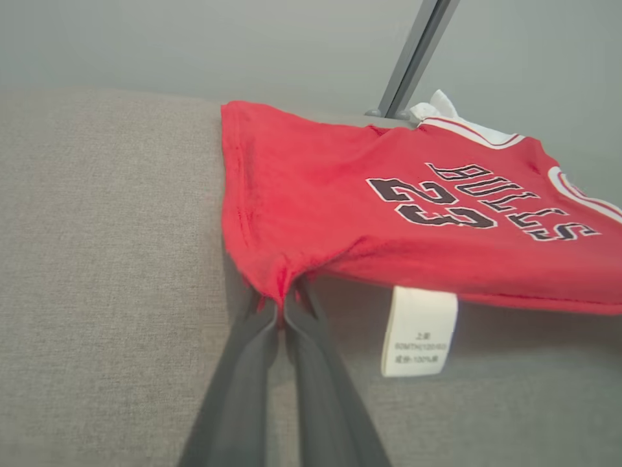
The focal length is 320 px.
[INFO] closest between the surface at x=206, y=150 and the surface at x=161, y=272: The surface at x=161, y=272.
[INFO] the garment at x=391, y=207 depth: 0.264 m.
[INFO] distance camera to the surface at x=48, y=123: 0.286 m.
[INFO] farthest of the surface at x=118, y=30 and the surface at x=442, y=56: The surface at x=442, y=56.
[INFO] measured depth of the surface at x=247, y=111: 0.334 m.
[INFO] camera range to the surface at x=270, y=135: 0.313 m.
